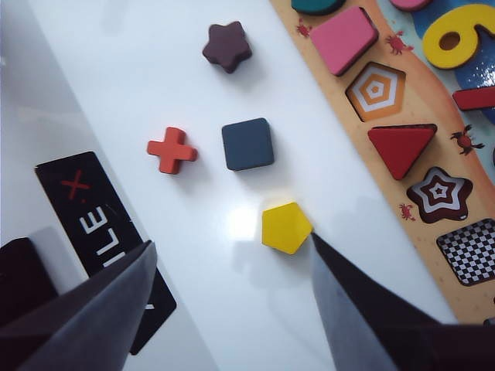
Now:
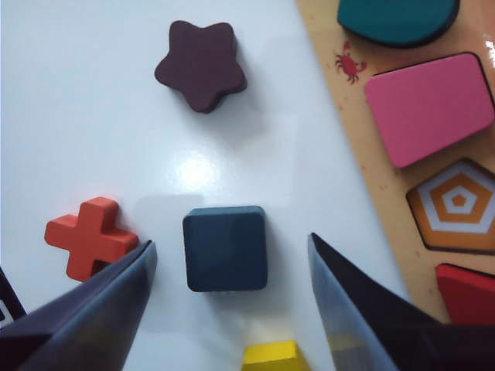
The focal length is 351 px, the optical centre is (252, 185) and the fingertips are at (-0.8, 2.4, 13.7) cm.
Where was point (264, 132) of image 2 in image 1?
[264, 78]
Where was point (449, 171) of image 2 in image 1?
[366, 73]
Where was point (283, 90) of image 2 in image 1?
[272, 53]
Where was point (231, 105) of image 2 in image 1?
[245, 67]
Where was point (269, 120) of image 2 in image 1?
[266, 71]
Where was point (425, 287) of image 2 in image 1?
[367, 147]
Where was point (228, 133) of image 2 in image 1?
[245, 83]
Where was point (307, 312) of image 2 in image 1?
[301, 182]
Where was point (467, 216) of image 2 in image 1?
[381, 97]
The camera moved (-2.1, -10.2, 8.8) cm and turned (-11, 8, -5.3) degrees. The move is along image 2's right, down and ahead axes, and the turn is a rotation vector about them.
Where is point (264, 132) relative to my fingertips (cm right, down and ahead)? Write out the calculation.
Match in image 1: (264, 78)
Lens distortion: small
Corrected for the turn = (264, 78) rotated by (11, -8, 5.3) degrees = (228, -2)
Parallax in y = -2 - 132 = -134 px
Pixels from centre = -2 - 185 = -187 px
Depth = (focal length · move down - pixels from centre · move ahead) / parallax = (351 · (-10.2) - (-187) · 8.8) / (-134) = (-3580.2 - (-1645.6)) / (-134) = -1934.6 / (-134) = 14.4 cm
Right of the camera = (x - centre x) · depth / focal length = (264 - 252) · 14.4 / 351 = 0.5 cm
Down from the camera = (y - centre y) · depth / focal length = (132 - 185) · 14.4 / 351 = -2.2 cm
Offset = (right, down, depth) - fingertips = (0.5, -2.2, 14.4) - (-0.8, 2.4, 13.7) = (1.3, -4.6, 0.7) cm
Between the fingers? no
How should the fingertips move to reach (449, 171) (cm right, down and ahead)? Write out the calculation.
Match in image 1: (366, 73)
Lens distortion: small
Corrected for the turn = (366, 73) rotated by (11, -8, 5.3) degrees = (334, 9)
Parallax in y = 9 - 171 = -162 px
Pixels from centre = 9 - 185 = -176 px
Depth = (focal length · move down - pixels from centre · move ahead) / parallax = (351 · (-10.2) - (-176) · 8.8) / (-162) = (-3580.2 - (-1548.8)) / (-162) = -2031.4 / (-162) = 12.5 cm
Right of the camera = (x - centre x) · depth / focal length = (449 - 252) · 12.5 / 351 = 7.0 cm
Down from the camera = (y - centre y) · depth / focal length = (171 - 185) · 12.5 / 351 = -0.5 cm
Offset = (right, down, depth) - fingertips = (7.0, -0.5, 12.5) - (-0.8, 2.4, 13.7) = (7.8, -2.9, -1.2) cm
Between the fingers? no
